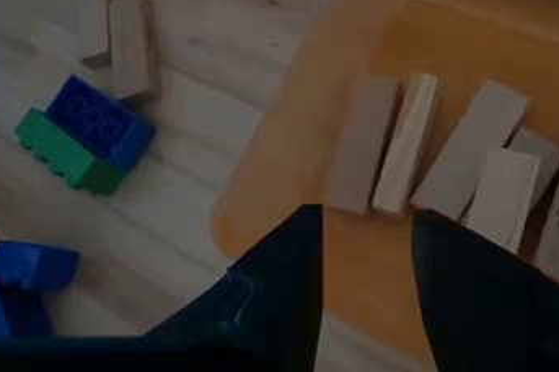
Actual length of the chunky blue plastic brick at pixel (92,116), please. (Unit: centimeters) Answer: The estimated length of the chunky blue plastic brick at pixel (92,116) is 6.7 centimeters.
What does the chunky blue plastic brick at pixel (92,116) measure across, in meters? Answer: For the chunky blue plastic brick at pixel (92,116), the width is 0.031 meters.
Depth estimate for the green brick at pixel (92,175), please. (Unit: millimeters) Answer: The green brick at pixel (92,175) sits 306 millimeters from the camera.
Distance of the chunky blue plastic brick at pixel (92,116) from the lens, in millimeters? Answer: The depth of the chunky blue plastic brick at pixel (92,116) is 321 millimeters.
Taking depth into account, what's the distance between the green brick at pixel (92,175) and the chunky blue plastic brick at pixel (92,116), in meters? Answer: The chunky blue plastic brick at pixel (92,116) lies at a distance from the green brick at pixel (92,175) of about 0.038 meters.
